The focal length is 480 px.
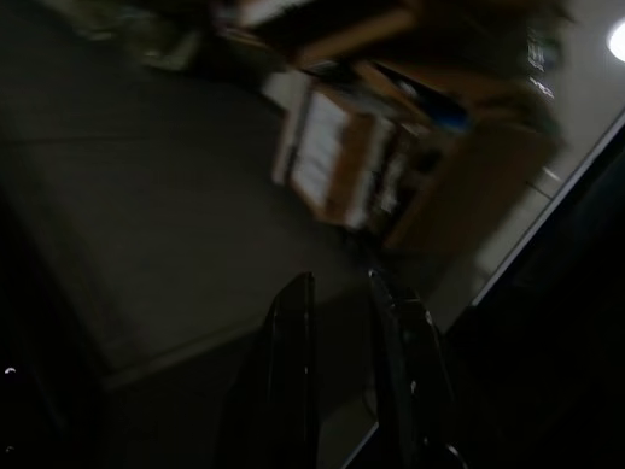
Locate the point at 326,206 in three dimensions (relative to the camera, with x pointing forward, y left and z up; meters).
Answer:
(0.690, -0.020, 0.040)

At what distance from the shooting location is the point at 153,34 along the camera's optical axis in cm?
80.1

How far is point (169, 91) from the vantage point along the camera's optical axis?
0.835 m

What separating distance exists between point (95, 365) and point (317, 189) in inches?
15.28

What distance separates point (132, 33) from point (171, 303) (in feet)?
1.790

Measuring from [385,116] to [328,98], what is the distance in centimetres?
8.2

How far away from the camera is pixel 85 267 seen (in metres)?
0.469

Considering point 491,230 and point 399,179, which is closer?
point 399,179

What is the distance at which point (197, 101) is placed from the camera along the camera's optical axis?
846mm

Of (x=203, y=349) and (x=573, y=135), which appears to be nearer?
(x=203, y=349)

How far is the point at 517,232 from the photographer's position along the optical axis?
0.921 metres

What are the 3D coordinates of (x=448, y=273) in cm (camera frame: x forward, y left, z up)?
(101.7, -28.4, -8.1)

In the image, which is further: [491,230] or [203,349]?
[491,230]

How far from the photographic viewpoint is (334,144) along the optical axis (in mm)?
660

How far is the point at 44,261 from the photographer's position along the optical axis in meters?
0.456

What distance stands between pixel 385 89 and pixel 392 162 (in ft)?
0.325

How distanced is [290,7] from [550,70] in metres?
0.475

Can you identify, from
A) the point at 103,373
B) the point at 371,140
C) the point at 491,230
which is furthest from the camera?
the point at 491,230

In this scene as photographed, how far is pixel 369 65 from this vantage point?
64.0cm

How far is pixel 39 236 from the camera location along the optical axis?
0.474m

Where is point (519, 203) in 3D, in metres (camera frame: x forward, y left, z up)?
(0.914, -0.390, 0.059)

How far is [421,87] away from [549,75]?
0.323 meters

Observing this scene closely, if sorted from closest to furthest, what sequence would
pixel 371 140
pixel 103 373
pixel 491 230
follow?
pixel 103 373, pixel 371 140, pixel 491 230
